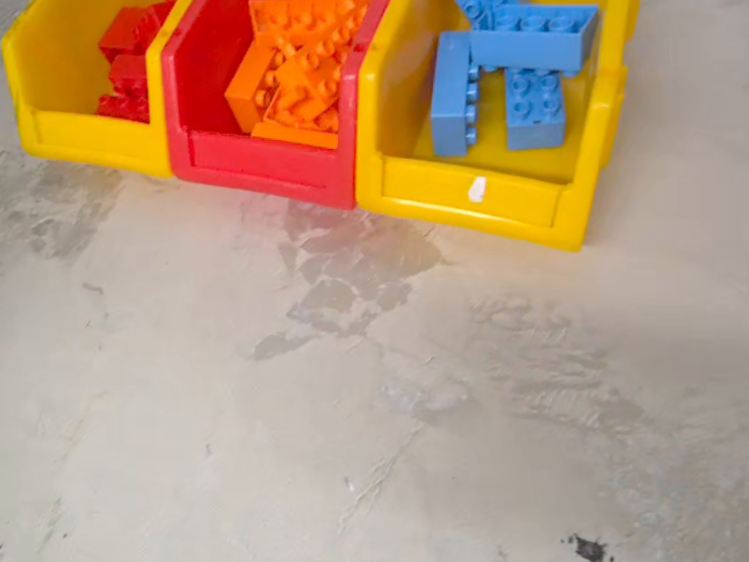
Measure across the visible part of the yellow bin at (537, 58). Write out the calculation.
Actual size ~ 12.3 cm
Endpoints: (379, 26), (626, 76)
Size in pixels = sqrt((626 - 379)**2 + (76 - 26)**2) = 252 px
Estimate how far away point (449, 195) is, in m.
0.311
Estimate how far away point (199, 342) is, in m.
0.347
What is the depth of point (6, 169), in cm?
44.6
